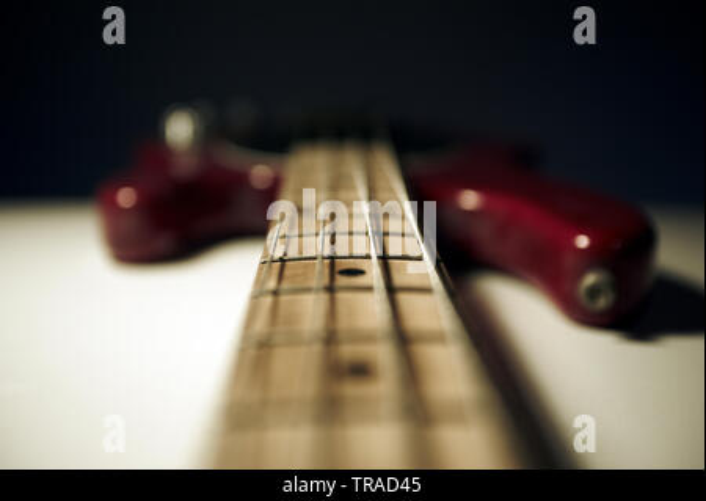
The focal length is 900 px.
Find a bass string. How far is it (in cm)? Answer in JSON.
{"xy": [388, 319], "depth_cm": 29.8}
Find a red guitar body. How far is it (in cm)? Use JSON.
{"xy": [462, 190], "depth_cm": 52.9}
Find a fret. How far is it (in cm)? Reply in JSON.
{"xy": [344, 247], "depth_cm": 35.7}
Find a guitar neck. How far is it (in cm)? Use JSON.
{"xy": [356, 335], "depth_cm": 28.9}
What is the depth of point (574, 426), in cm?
38.1
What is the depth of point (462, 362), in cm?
27.4
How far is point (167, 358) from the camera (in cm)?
43.2
